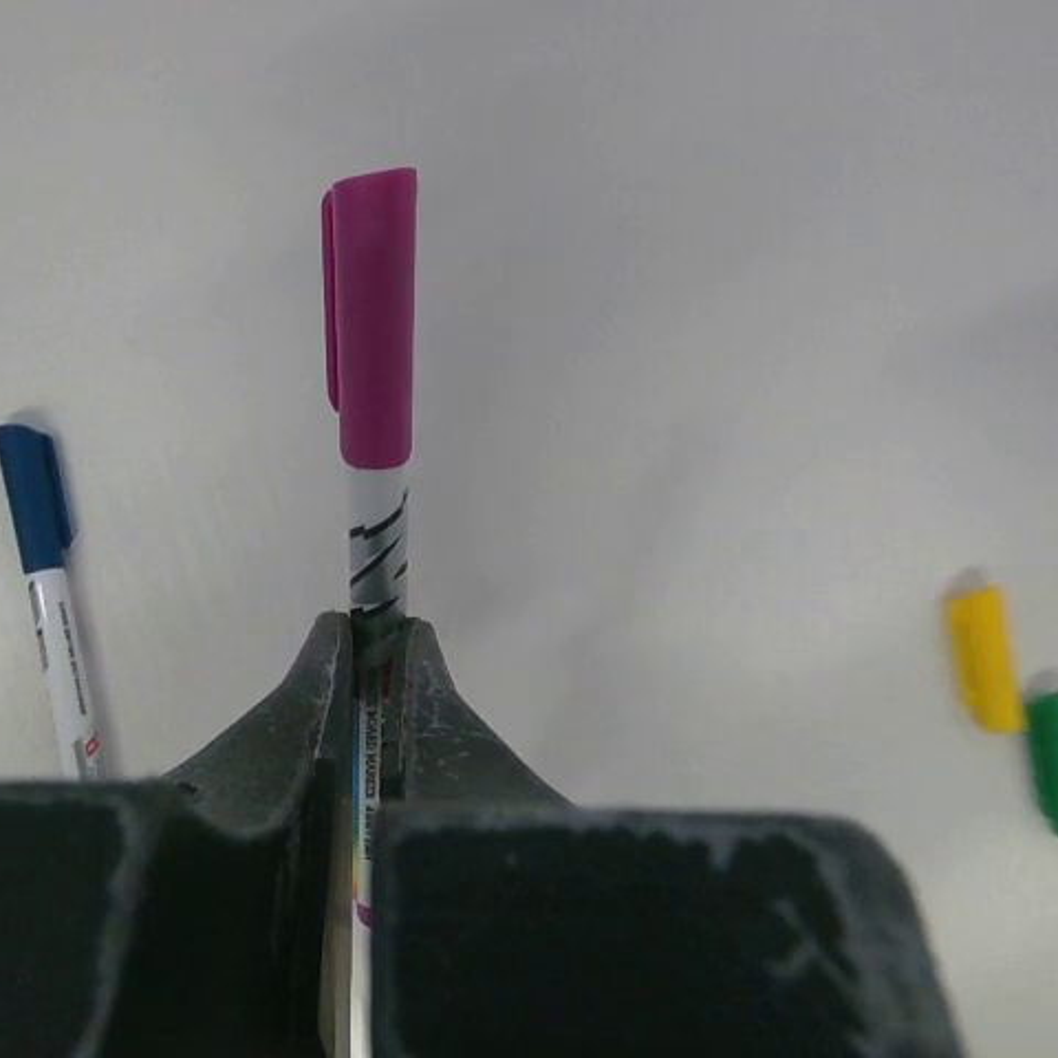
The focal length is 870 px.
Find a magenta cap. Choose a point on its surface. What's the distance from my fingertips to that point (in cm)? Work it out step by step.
Where the fingertips would meet: pixel (427, 644), depth ≈ 14.9 cm
Magenta cap: pixel (366, 210), depth ≈ 11.1 cm
Forward = object depth - fingertip depth = 11.1 - 14.9 = -3.8 cm
Right of the fingertips ≈ -0.8 cm
Down from the fingertips ≈ -6.1 cm
Straight-line distance = sqrt(forward^2 + right^2 + down^2) = sqrt((-3.8)^2 + (-0.8)^2 + (-6.1)^2) = 7.2 cm
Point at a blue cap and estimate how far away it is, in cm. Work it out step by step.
Location: (23, 450)
Opposite edges: (20, 425), (51, 567)
Size in the image = sqrt((51 - 20)^2 + (567 - 425)^2) = 145 px
Actual size ≈ 4.0 cm
Depth = focal length * actual size / size in the image = 870 * 4.0 / 145 = 24.0 cm
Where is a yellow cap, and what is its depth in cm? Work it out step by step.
Location: (975, 616)
Opposite edges: (971, 592), (998, 730)
Size in the image = sqrt((998 - 971)^2 + (730 - 592)^2) = 141 px
Actual size ≈ 4.0 cm
Depth = focal length * actual size / size in the image = 870 * 4.0 / 141 = 24.7 cm
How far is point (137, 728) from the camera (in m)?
0.235
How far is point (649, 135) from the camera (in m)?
0.268
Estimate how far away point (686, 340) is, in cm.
26.0
